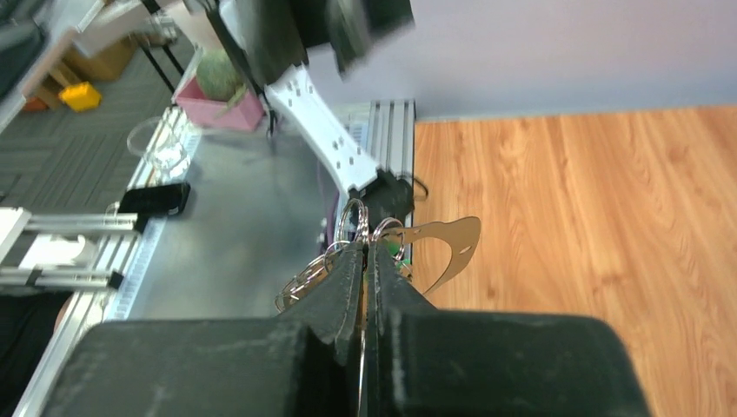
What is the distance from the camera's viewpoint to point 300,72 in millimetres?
507

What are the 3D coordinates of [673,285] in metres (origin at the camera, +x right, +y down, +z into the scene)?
(0.422, 0.108, 0.504)

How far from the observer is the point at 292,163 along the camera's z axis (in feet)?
2.41

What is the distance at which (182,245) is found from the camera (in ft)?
2.21

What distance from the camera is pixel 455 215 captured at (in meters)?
0.62

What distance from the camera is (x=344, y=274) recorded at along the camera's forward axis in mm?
106

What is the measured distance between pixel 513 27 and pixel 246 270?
601mm

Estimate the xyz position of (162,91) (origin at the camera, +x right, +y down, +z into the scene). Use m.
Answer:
(-1.272, -0.719, 2.323)

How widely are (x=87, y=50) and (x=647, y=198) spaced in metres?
0.86

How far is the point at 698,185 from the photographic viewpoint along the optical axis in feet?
1.88

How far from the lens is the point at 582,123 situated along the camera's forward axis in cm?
67.1

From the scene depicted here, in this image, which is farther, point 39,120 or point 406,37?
point 39,120

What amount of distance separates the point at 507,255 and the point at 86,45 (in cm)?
68.3

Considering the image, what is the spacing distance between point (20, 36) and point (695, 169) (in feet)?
2.94

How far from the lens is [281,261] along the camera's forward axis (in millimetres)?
624

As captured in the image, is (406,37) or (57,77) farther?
(57,77)

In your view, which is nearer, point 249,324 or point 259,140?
point 249,324

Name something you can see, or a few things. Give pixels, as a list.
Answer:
- keyring [351,217]
- green key cap [394,251]
- flat curved metal tag [465,234]
